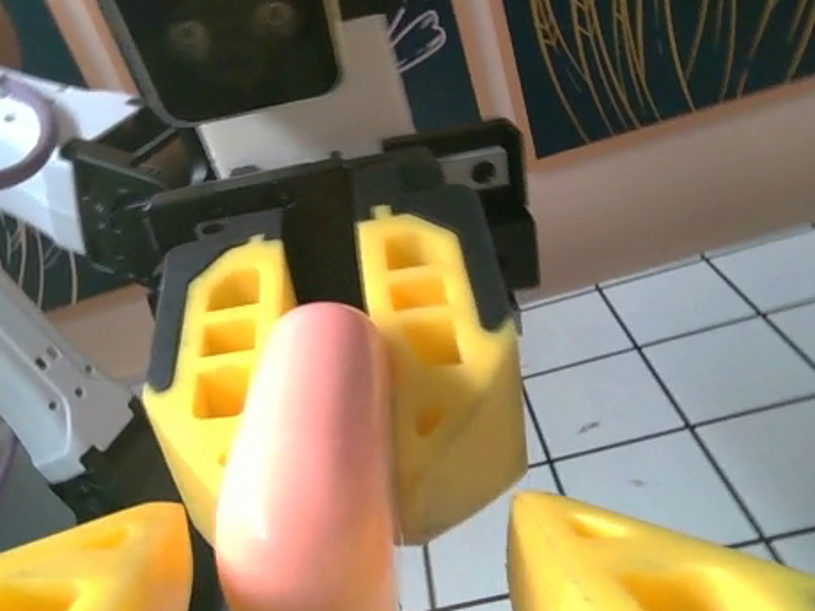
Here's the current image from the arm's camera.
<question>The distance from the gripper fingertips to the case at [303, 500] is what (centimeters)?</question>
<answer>1.7 centimeters.</answer>
